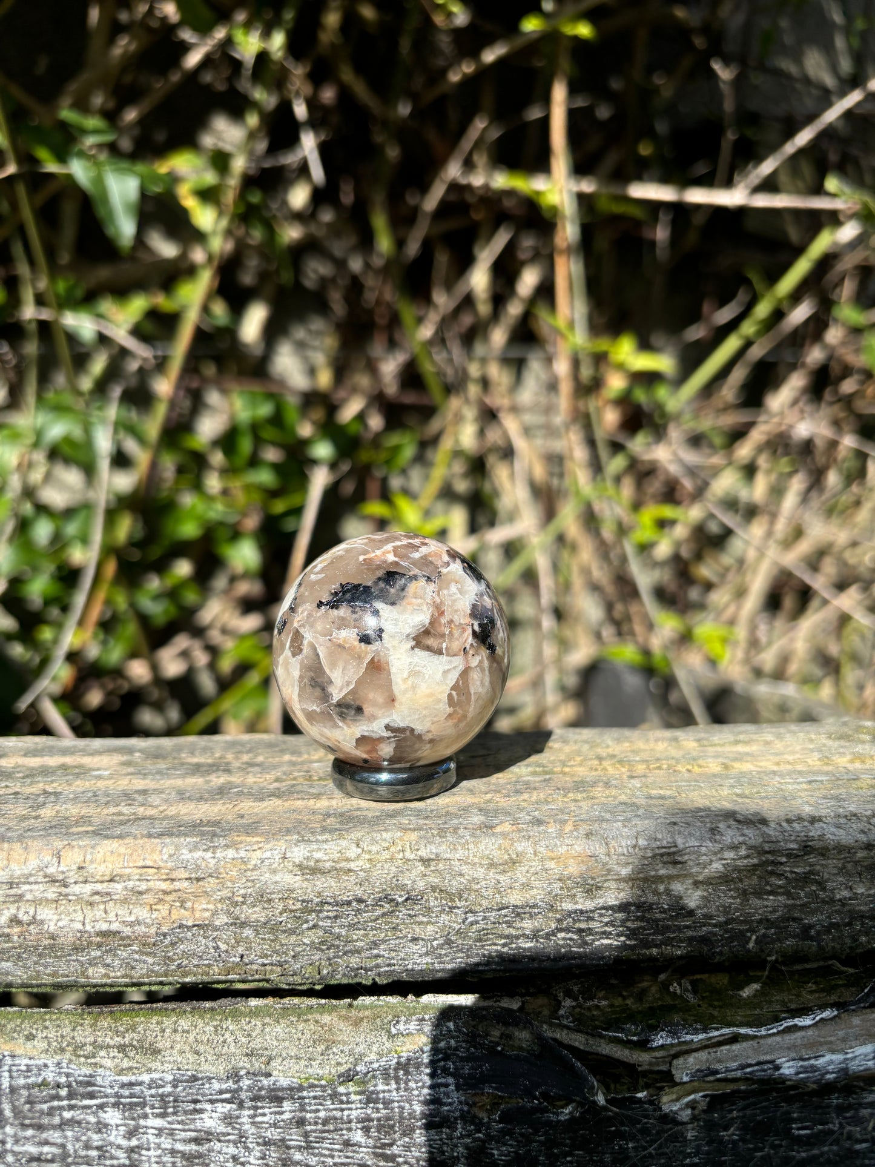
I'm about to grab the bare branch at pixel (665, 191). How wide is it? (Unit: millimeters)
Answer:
8 mm
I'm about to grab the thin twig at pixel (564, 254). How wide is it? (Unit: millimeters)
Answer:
6 mm
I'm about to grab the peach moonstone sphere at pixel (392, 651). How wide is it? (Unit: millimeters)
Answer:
61 mm
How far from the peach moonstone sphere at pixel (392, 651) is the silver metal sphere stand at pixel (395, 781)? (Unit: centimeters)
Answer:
4.2 cm
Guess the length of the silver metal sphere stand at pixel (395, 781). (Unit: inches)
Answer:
1.3 in
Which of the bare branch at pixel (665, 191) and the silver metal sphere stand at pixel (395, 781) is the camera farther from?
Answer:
the bare branch
